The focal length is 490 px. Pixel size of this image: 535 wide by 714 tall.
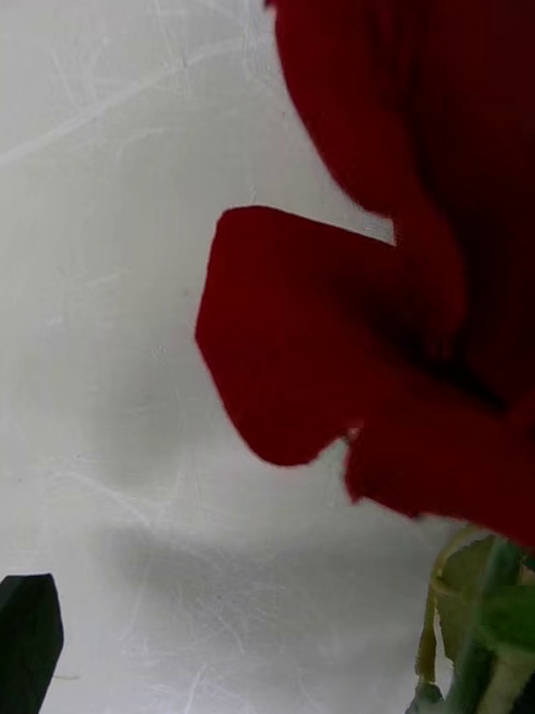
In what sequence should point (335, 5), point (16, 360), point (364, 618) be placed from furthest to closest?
1. point (364, 618)
2. point (16, 360)
3. point (335, 5)

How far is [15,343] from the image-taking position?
109 millimetres

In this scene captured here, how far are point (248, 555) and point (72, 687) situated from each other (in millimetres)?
89

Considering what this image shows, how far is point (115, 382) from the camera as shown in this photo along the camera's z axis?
0.110 metres

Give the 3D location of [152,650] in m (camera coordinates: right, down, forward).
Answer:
(-0.035, 0.089, 0.147)

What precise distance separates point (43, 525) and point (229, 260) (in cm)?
9.2

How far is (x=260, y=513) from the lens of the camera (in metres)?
0.121

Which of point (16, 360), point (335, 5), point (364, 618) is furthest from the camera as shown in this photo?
point (364, 618)

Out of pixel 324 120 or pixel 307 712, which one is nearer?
pixel 324 120

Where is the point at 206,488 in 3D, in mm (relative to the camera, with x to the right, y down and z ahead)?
(-15, 33, 120)

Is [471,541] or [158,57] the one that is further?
[471,541]

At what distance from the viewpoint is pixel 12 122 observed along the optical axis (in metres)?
0.090

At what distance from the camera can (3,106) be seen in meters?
0.089

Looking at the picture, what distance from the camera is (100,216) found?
9.5cm

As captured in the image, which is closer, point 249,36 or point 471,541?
point 249,36

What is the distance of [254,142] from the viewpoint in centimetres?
8.7

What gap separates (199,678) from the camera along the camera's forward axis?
0.150 m

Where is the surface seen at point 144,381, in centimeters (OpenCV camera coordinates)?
(-2.8, 0.6, 10.9)

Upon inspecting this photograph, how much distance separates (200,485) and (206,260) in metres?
0.056

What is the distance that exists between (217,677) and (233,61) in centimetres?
16.4

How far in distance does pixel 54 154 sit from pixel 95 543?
98 mm

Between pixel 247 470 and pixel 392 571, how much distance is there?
47 millimetres

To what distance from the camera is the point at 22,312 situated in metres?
0.106
